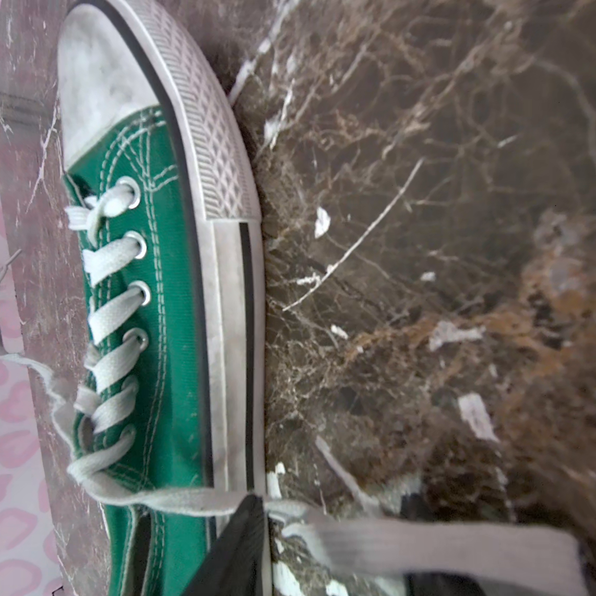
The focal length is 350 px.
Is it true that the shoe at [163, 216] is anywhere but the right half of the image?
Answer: yes
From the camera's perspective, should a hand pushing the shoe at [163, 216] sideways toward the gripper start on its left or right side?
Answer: left
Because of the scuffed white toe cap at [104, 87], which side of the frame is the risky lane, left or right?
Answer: left
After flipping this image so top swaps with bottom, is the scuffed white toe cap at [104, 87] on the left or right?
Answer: left
